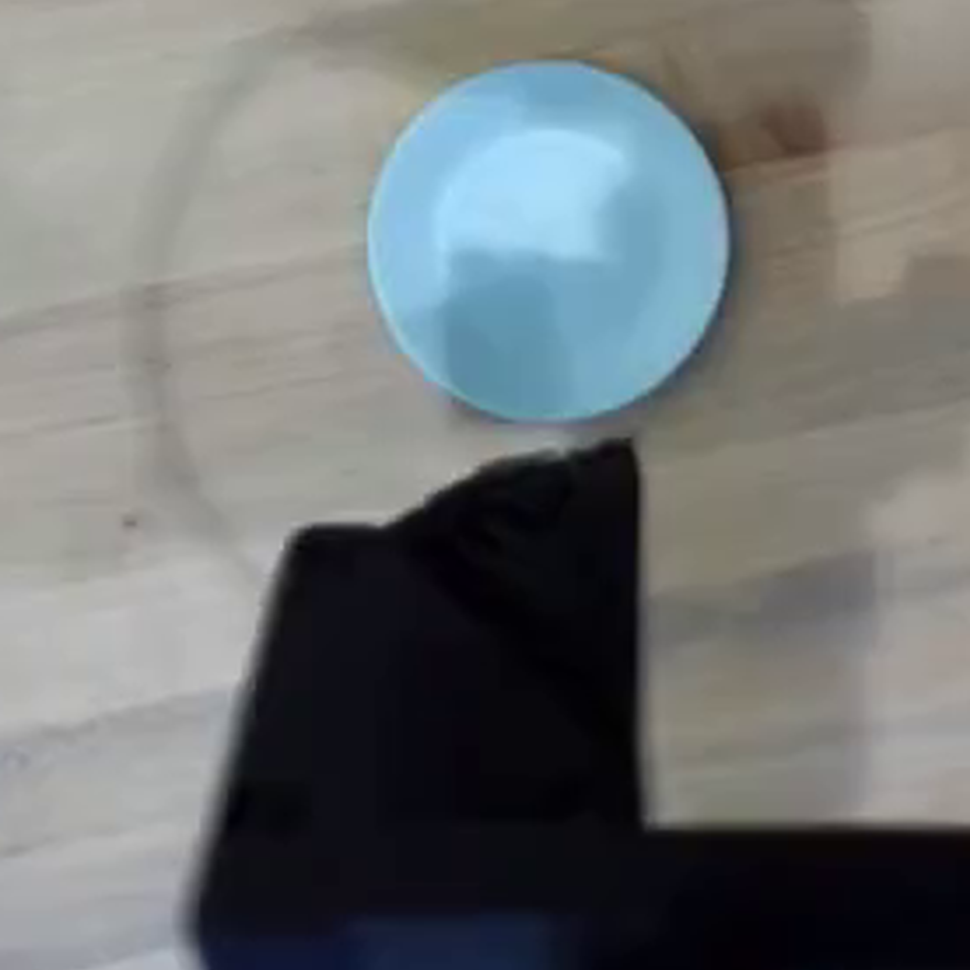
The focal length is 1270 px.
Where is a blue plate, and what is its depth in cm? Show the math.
Pixel: (551, 239)
Edges: (365, 241), (733, 241)
Apparent size = 733 - 365 = 368 px
Actual size ≈ 11.8 cm
Distance from the camera = focal length × actual size / apparent size = 1270 × 11.8 / 368 = 40.7 cm
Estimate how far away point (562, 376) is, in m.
0.420
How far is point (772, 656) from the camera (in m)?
0.446
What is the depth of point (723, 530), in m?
0.437
